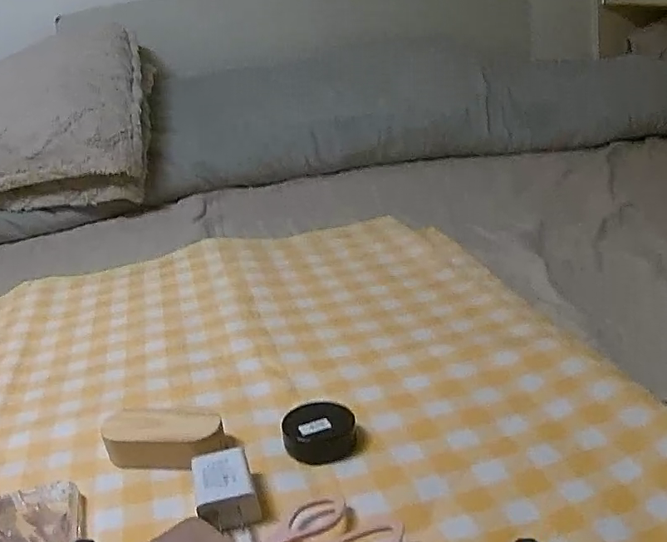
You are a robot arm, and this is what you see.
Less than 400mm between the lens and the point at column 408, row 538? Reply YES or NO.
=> YES
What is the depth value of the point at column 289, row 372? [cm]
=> 49.6cm
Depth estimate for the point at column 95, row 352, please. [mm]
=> 568mm
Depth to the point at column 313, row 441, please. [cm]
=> 38.1cm
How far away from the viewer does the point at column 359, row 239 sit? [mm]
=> 798mm
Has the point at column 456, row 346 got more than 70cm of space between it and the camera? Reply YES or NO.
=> NO
